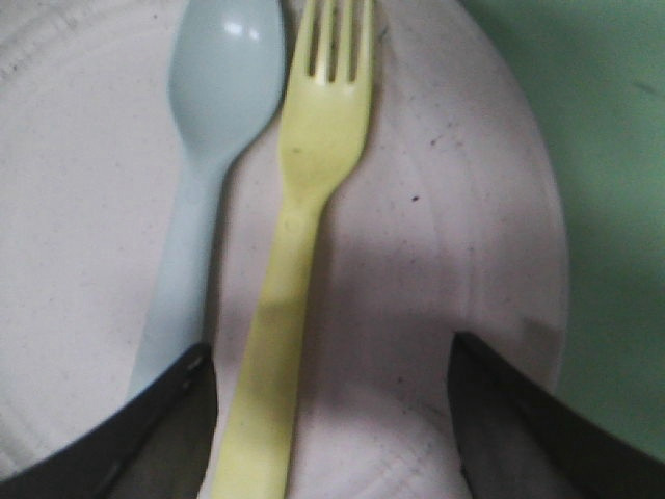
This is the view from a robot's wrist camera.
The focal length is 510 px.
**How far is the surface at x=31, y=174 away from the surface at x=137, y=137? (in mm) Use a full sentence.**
The actual distance between the surface at x=31, y=174 and the surface at x=137, y=137 is close to 35 mm.

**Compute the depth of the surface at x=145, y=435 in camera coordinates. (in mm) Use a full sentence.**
The surface at x=145, y=435 has a depth from the camera of 77 mm.

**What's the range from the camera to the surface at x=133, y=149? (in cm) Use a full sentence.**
Relative to the camera, the surface at x=133, y=149 sits at a depth of 15.3 cm.

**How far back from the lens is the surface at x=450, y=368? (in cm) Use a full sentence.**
In this image, the depth of the surface at x=450, y=368 is roughly 11.4 cm.

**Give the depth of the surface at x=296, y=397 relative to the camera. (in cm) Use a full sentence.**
The surface at x=296, y=397 is at a depth of 15.3 cm.

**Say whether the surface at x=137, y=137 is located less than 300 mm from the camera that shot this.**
yes

